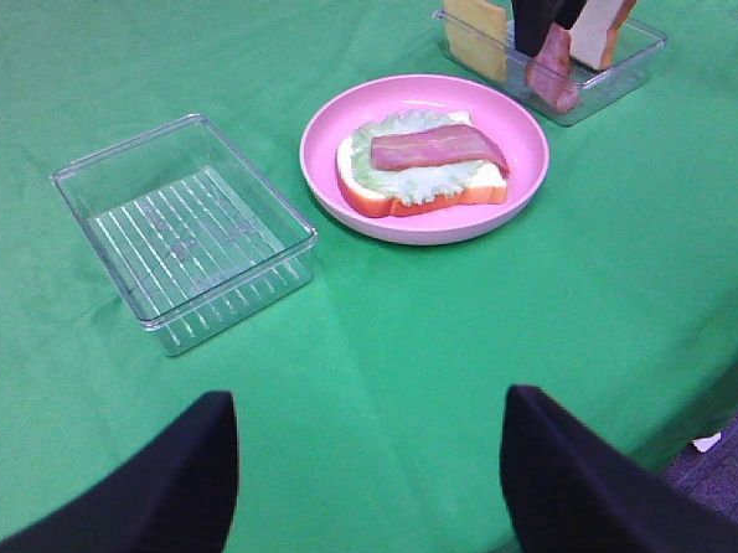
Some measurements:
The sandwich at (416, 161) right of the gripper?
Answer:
yes
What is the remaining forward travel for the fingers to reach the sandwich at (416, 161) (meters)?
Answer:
Close to 0.407 m.
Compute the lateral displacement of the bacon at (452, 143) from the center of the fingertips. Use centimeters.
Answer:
Approximately 7.9 cm right.
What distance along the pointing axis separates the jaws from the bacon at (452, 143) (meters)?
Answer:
About 0.420 m.
